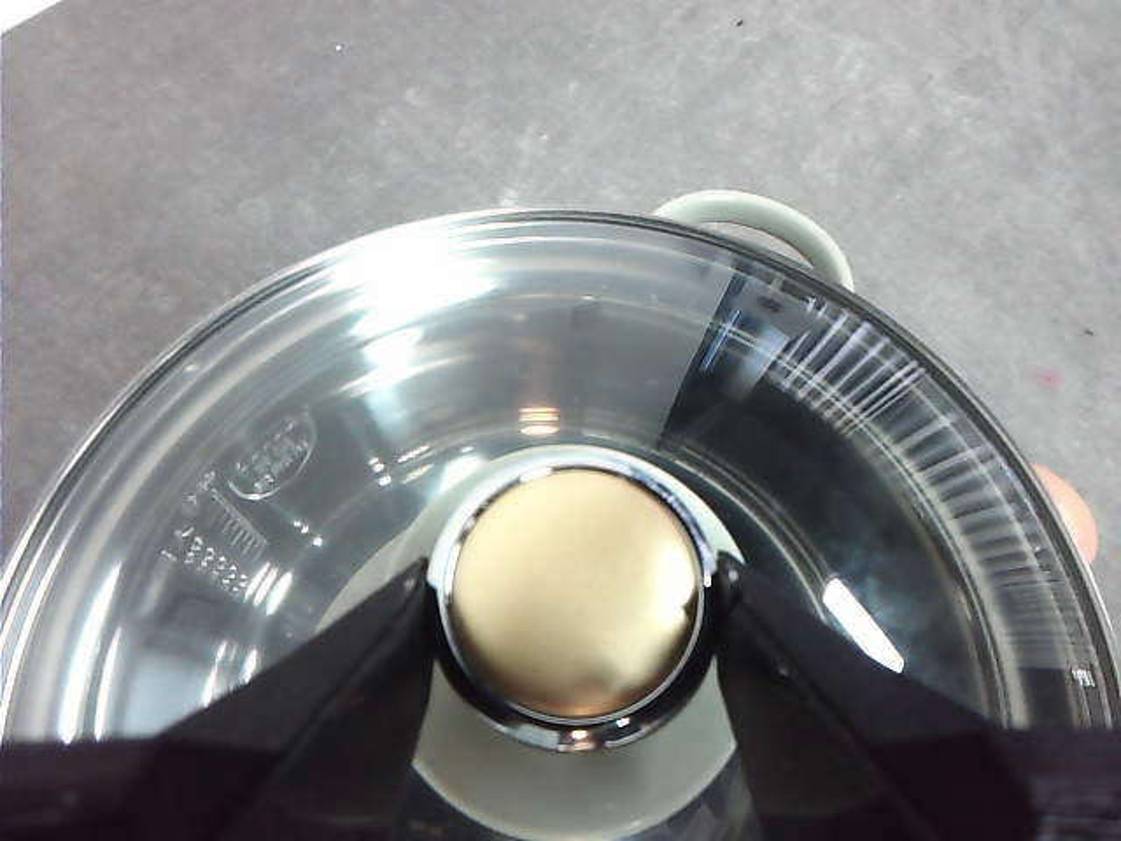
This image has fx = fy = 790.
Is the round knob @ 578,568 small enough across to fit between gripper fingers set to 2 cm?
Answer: no
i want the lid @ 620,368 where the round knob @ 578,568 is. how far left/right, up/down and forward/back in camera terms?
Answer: left: 1.4 cm, then down: 3.7 cm, then back: 13.1 cm
